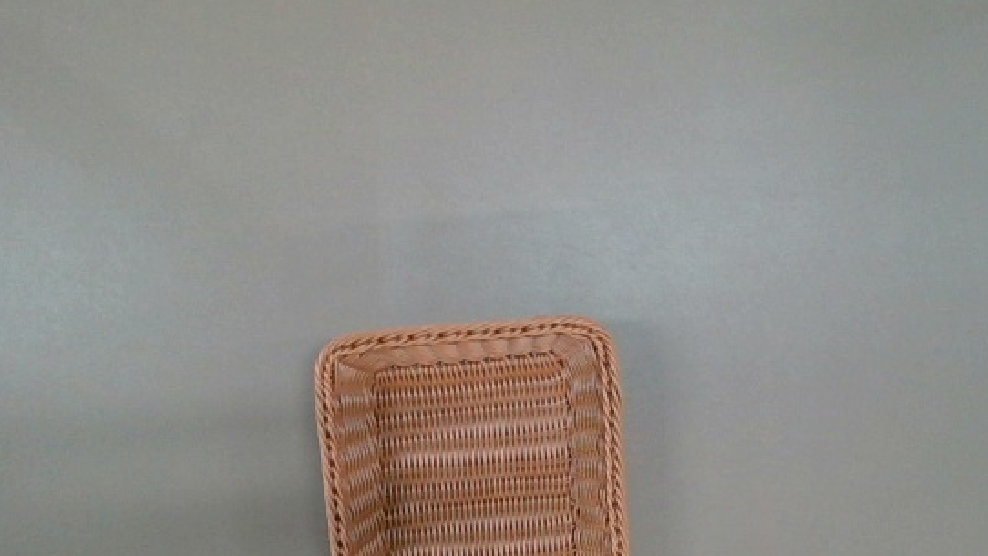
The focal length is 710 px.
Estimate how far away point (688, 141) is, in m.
0.61
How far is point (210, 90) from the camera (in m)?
0.60
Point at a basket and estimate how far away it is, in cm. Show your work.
Pixel: (473, 436)
Endpoints: (331, 537), (623, 513)
Size in the image = √((623 - 331)² + (537 - 513)²) = 293 px
Physical size ≈ 24.2 cm
Depth = focal length × physical size / size in the image = 710 × 24.2 / 293 = 58.6 cm
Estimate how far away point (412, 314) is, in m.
0.62
